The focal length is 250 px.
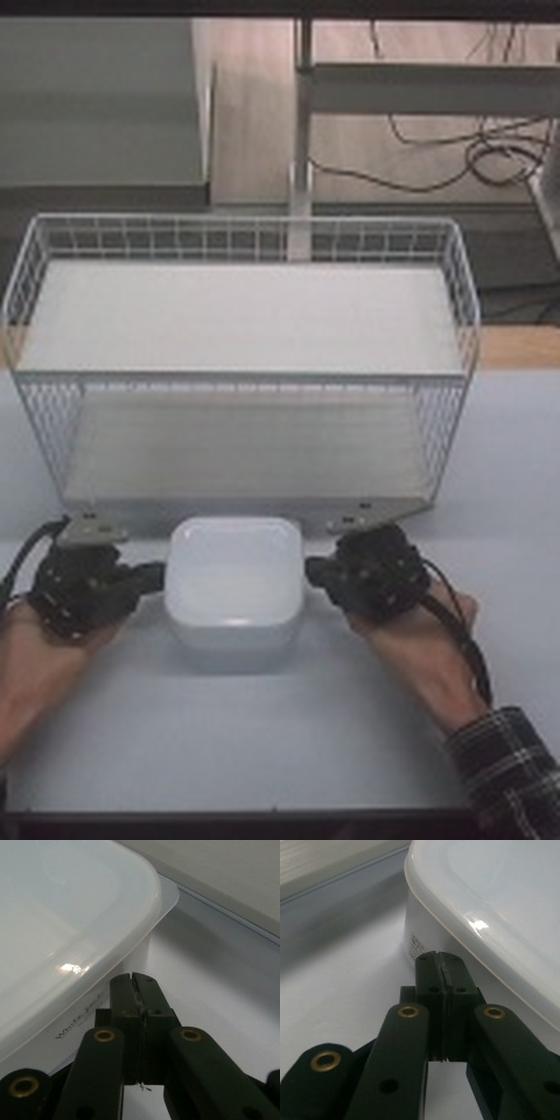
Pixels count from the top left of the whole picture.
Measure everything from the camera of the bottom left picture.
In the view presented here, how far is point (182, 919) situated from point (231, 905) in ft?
0.099

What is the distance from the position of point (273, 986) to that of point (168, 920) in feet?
0.240

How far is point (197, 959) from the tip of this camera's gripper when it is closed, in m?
0.063

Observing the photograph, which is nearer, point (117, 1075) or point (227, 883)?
point (117, 1075)

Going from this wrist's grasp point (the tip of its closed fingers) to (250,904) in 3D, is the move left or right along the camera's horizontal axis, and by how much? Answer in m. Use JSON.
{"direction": "right", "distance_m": 0.070}

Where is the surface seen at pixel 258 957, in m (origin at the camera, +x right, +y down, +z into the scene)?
(0.070, -0.014, 0.160)

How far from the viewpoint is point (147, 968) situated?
0.155 metres

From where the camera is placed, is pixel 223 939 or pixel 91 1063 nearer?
pixel 91 1063

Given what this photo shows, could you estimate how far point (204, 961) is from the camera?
158 mm

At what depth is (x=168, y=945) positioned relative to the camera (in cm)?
16.3

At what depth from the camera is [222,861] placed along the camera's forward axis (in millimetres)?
178

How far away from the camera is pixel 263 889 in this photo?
0.165 m

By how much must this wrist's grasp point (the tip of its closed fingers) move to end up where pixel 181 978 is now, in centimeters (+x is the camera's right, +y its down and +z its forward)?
(2.9, -0.7, 3.9)

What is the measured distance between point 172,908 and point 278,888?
6.4 cm

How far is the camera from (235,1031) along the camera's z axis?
5.42 inches

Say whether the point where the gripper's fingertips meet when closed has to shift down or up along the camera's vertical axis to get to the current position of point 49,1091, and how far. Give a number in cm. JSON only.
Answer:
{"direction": "down", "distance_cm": 1.7}

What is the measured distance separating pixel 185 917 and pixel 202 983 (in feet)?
0.164

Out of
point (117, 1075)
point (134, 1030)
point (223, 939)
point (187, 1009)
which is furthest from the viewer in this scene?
point (223, 939)

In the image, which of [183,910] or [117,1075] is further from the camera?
[183,910]

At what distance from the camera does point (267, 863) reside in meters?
0.177

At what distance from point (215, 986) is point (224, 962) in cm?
1.7

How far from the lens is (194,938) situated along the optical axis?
16.6 cm

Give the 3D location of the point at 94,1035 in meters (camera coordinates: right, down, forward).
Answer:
(-0.013, 0.015, 0.069)

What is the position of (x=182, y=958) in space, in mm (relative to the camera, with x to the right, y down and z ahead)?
(25, -13, 158)

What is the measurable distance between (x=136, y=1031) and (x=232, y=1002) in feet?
0.278

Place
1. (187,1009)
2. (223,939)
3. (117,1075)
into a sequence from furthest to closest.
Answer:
(223,939) > (187,1009) > (117,1075)

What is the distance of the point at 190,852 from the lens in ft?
0.600
